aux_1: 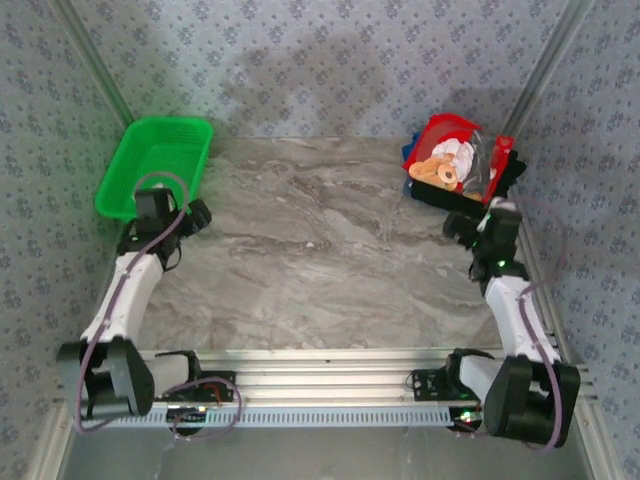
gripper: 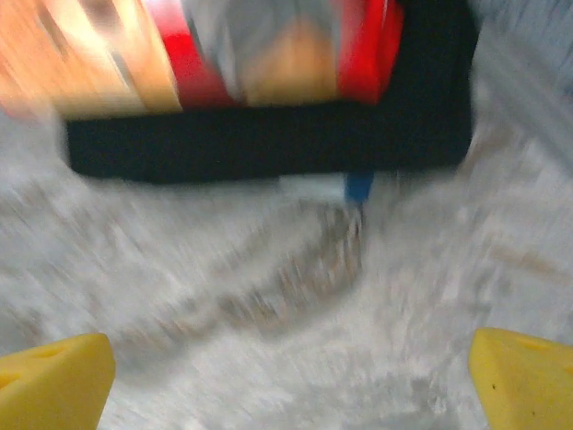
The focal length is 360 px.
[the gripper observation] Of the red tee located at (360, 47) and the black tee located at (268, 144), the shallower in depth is the red tee.
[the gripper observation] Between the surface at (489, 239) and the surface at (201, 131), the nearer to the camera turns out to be the surface at (201, 131).
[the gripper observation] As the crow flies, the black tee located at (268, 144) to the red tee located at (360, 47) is 67 mm.
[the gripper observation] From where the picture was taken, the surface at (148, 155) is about 205 mm away.
